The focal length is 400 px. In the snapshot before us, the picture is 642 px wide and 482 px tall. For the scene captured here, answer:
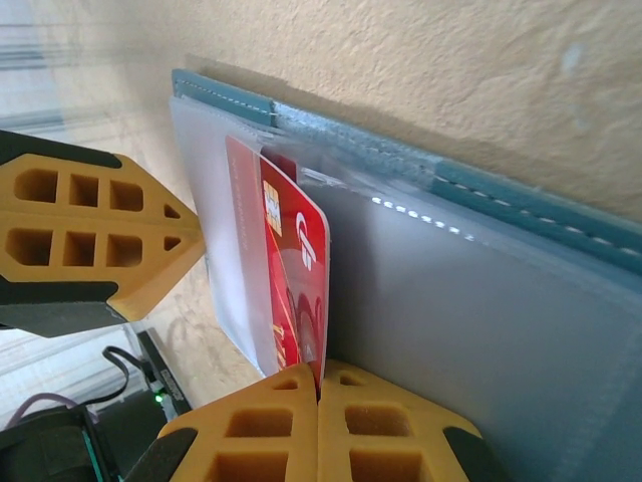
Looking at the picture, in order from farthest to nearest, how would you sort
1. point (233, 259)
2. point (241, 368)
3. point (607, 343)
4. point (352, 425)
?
point (241, 368), point (233, 259), point (352, 425), point (607, 343)

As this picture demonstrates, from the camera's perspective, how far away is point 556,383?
55 mm

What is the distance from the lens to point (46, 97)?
1.540 ft

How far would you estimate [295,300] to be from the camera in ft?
0.297

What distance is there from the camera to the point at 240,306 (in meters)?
0.136

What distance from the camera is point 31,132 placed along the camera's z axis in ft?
1.559

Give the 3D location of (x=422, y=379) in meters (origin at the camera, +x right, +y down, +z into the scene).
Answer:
(0.020, 0.027, 0.075)

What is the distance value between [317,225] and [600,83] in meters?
0.044

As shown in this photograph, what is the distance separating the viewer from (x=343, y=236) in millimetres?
80

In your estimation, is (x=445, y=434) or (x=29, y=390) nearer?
(x=445, y=434)

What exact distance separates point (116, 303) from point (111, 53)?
14.4cm

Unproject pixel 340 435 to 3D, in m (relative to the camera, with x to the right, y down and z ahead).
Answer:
(0.003, 0.031, 0.062)

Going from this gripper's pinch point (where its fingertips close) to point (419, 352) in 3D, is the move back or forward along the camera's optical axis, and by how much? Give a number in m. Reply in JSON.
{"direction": "back", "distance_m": 0.020}

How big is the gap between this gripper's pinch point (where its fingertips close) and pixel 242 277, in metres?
0.044

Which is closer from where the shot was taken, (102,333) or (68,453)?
(68,453)

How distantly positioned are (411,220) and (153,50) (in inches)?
5.16

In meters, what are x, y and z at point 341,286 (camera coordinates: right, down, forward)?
(0.005, 0.010, 0.086)

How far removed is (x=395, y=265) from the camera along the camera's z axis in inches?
2.82

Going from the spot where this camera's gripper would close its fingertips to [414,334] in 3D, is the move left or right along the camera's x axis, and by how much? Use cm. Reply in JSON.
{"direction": "right", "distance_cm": 1.7}

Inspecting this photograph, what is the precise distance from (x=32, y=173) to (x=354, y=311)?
0.102 m

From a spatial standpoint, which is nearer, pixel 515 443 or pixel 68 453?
pixel 515 443

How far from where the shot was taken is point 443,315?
0.067 metres

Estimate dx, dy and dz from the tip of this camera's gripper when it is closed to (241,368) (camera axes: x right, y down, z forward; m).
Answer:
(-0.037, 0.027, 0.091)

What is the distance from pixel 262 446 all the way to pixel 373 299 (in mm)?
34

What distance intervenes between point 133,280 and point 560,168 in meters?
0.112

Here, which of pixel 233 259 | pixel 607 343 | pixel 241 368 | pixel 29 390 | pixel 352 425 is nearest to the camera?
pixel 607 343

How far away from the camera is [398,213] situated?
67mm
